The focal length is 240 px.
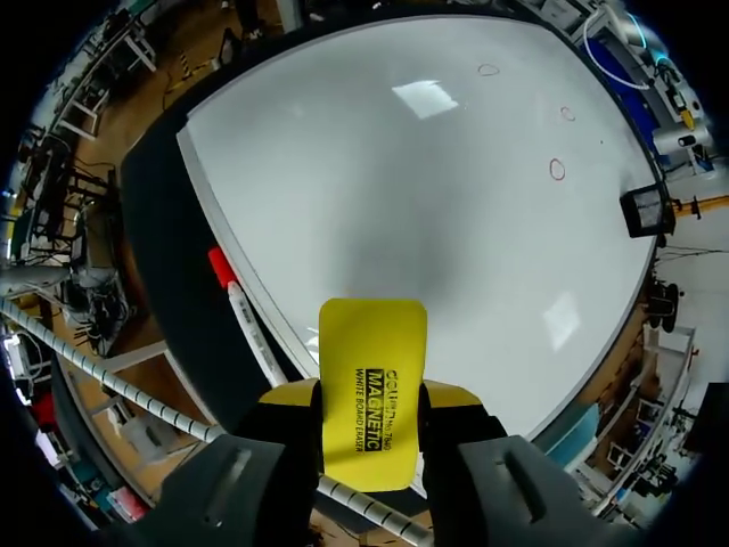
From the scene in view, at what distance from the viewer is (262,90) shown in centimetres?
18.8

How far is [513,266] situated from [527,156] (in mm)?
132

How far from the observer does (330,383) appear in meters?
0.089

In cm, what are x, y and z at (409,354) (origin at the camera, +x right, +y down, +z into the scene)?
(1.5, 3.0, 9.1)

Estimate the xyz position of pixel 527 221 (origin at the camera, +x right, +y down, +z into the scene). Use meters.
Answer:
(0.160, -0.058, 0.201)

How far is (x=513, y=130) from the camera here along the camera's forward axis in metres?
0.201

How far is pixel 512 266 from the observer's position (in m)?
0.200

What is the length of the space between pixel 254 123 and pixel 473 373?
328 millimetres

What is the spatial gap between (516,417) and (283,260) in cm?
29.5

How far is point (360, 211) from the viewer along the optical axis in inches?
7.60

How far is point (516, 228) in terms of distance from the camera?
20.1 centimetres

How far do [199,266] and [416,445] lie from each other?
22.5 centimetres

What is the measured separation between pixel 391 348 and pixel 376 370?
0.011m

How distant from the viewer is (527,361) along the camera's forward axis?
0.662 ft

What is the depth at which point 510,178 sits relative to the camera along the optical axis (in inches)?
7.90

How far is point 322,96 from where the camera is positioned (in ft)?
0.628

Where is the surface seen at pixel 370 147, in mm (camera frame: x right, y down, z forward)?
(0, -118, 194)

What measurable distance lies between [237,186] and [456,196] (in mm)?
201
